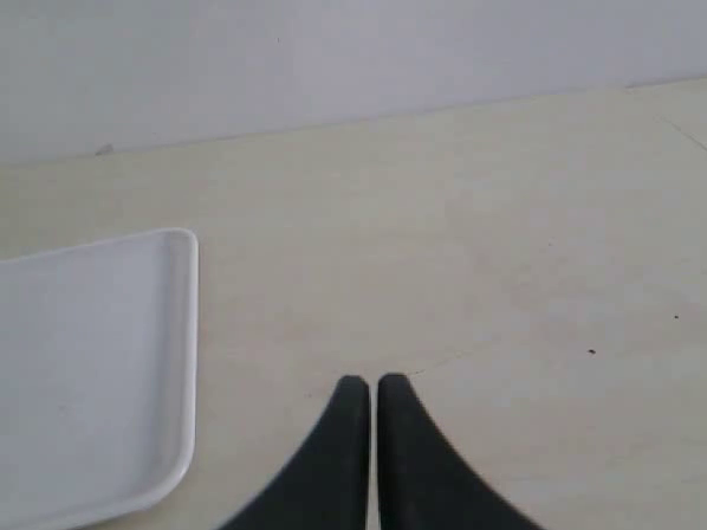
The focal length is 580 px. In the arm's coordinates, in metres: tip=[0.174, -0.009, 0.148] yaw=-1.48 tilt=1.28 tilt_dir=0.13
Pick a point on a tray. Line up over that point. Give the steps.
Tray: at (84, 368)
Where the gripper would land: below the image
Offset right in the image ≈ -0.196 m
Offset up in the image ≈ 0.175 m
Image right, in the arm's axes = (cos(yaw), sin(yaw)) = (cos(-1.48), sin(-1.48)) = (0.091, -0.996)
Image up, in the arm's axes = (-sin(yaw), cos(yaw)) = (0.996, 0.091)
Move = offset right * image right + offset up * image up = -0.196 * (0.091, -0.996) + 0.175 * (0.996, 0.091) = (0.156, 0.211) m
New position = tip + move = (0.174, -0.009) + (0.156, 0.211) = (0.330, 0.202) m
Length of the move = sqrt(0.156^2 + 0.211^2) = 0.262 m
Already lined up (within 0.02 m)? 0.262 >= 0.02, so no
